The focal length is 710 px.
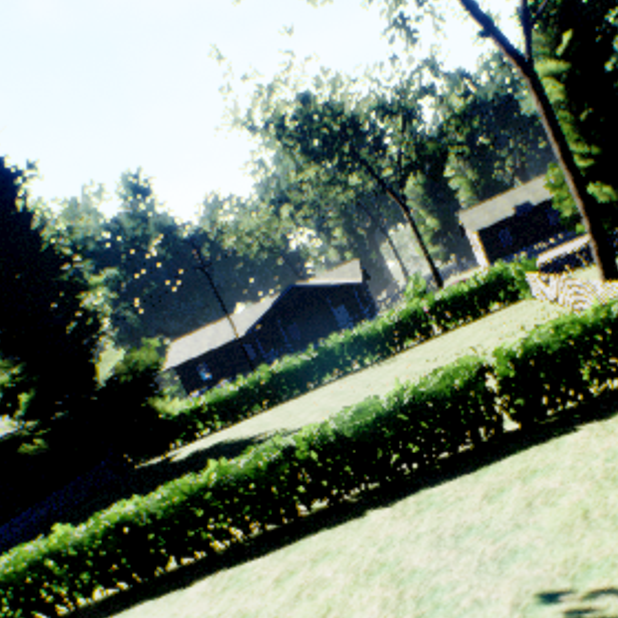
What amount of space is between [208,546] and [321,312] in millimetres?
55466

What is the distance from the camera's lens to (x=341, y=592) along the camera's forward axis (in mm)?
10256

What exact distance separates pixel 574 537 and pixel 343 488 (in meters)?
6.84

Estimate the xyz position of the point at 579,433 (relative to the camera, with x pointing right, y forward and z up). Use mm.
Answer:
(5037, 12512, -2285)

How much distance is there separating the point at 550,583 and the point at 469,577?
140cm

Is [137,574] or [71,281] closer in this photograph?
[137,574]

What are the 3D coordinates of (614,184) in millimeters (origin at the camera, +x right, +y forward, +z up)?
(15859, 36915, 6335)

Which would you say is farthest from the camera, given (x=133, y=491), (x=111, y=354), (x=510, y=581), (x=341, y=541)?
(x=111, y=354)

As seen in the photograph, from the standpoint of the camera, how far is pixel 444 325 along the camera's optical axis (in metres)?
39.2

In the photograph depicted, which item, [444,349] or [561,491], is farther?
[444,349]

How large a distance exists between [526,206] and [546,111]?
44.5 metres

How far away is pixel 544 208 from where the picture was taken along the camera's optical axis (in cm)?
7004

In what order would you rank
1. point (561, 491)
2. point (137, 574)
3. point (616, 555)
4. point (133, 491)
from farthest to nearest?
point (133, 491)
point (137, 574)
point (561, 491)
point (616, 555)

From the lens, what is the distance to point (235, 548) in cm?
1534

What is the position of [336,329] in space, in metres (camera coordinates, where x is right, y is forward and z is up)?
(2.85, 70.34, -2.31)

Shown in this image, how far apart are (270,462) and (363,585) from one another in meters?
5.12

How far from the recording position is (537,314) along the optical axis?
29.8m

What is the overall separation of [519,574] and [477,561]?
0.99 metres

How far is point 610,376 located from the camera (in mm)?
13782

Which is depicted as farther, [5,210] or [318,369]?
[318,369]

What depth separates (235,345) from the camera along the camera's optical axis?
7194cm

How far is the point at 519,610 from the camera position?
292 inches

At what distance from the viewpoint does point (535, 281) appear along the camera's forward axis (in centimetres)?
3321
